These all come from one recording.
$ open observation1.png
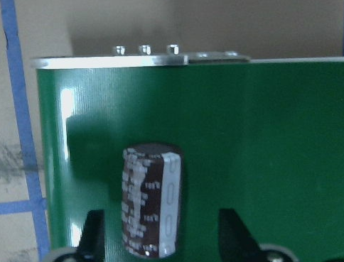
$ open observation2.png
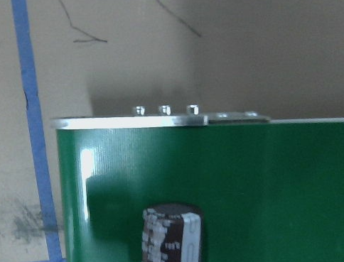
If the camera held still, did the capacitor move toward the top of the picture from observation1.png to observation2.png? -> no
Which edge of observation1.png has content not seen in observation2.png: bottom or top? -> bottom
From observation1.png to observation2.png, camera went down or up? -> up
